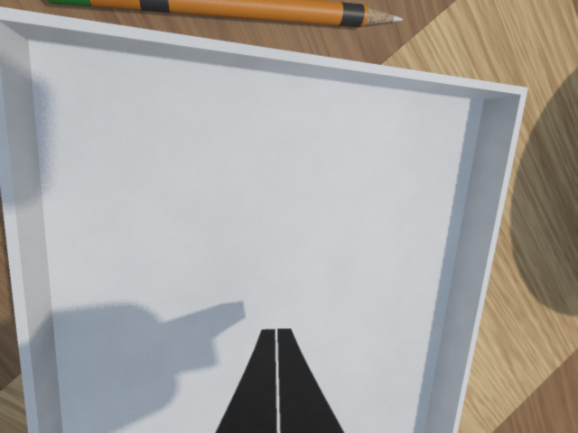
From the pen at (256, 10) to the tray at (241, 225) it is 8.7 centimeters.
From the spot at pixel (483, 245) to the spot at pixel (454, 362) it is 7.1 centimeters.
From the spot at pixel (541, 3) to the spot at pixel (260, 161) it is 16.9 centimeters.
